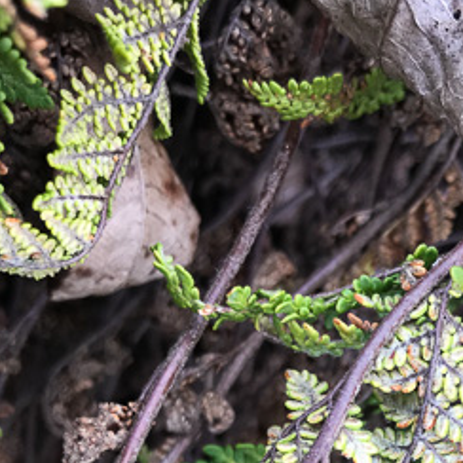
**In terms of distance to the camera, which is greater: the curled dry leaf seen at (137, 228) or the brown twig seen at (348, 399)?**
Farther: the curled dry leaf

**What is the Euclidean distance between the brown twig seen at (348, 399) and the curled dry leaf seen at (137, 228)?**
It's about 58 millimetres.

